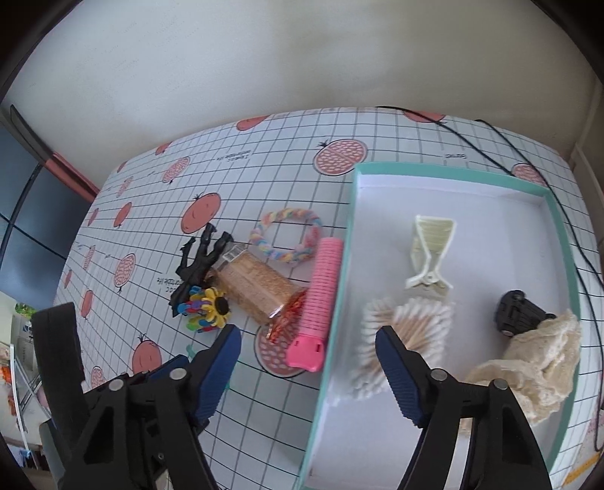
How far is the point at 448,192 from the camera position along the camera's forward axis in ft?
0.65

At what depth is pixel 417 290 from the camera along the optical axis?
15.9 centimetres

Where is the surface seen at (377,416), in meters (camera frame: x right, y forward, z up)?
(0.055, 0.145, -0.116)

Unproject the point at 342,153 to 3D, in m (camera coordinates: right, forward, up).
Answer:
(0.044, 0.260, 0.139)

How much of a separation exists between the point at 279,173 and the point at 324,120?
4.69 inches

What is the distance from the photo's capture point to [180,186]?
0.34 metres

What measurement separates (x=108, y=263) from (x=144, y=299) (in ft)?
0.65

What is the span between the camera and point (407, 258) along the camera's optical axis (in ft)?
0.61

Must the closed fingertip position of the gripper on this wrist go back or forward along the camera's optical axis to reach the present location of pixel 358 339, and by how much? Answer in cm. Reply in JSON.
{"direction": "forward", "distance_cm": 4.7}

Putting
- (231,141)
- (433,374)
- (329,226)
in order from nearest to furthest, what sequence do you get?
(433,374)
(329,226)
(231,141)

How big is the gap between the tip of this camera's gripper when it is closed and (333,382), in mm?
71

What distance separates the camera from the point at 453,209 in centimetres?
18.9

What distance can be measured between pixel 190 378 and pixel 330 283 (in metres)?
0.12

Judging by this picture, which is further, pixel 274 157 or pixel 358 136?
pixel 274 157

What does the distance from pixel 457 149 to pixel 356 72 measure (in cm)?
22.6

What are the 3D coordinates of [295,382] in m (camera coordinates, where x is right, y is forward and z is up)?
(-0.009, 0.176, -0.097)

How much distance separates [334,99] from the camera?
0.36 metres

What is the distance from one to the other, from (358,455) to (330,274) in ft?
0.50

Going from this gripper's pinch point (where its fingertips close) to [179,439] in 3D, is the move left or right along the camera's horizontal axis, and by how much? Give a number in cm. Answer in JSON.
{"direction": "left", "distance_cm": 3.6}

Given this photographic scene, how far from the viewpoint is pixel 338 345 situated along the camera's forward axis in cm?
17.9

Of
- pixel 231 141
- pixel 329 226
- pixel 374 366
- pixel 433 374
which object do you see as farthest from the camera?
pixel 231 141

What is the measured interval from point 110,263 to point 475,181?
58.5cm

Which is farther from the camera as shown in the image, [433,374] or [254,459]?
[254,459]

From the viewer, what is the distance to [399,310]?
148 millimetres

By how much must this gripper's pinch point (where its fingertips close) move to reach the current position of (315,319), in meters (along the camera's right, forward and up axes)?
(0.006, 0.037, -0.002)

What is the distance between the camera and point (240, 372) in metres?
0.19

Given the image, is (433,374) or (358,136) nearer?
(433,374)
